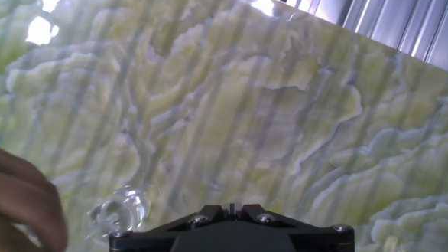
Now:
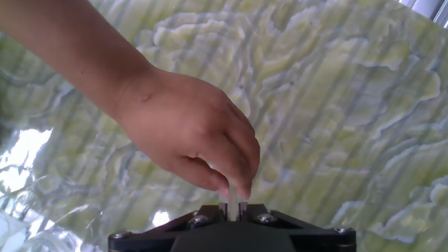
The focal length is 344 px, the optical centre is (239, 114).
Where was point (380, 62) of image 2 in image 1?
[286, 82]
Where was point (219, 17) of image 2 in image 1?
[85, 48]
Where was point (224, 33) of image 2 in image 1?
[94, 67]
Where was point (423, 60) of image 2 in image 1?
[337, 73]
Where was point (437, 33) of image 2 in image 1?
[348, 40]
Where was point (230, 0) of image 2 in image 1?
[96, 26]
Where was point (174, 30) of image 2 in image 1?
[31, 70]
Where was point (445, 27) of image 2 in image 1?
[356, 31]
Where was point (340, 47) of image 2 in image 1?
[238, 69]
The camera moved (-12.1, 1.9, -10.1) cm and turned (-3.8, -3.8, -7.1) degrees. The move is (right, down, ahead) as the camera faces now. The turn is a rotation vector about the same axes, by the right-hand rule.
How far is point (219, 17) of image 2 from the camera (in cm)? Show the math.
In image 1: (85, 48)
Lens distortion: small
With the camera's turn undone = (85, 48) rotated by (3.8, 3.8, 7.1) degrees = (120, 9)
Shift in x = 120 - 219 = -99 px
Pixels from centre = 120 - 239 = -119 px
Depth = (focal length · move right - pixels from centre · move ahead) / shift = (344 · (-12.1) - (-119) · (-10.1)) / (-99) = (-4162.4 - 1201.9) / (-99) = -5364.3 / (-99) = 54.2 cm
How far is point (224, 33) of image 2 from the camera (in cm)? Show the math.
In image 1: (94, 67)
Lens distortion: small
With the camera's turn undone = (94, 67) rotated by (3.8, 3.8, 7.1) degrees = (127, 29)
Shift in x = 127 - 224 = -97 px
Pixels from centre = 127 - 239 = -112 px
Depth = (focal length · move right - pixels from centre · move ahead) / shift = (344 · (-12.1) - (-112) · (-10.1)) / (-97) = (-4162.4 - 1131.2) / (-97) = -5293.6 / (-97) = 54.6 cm
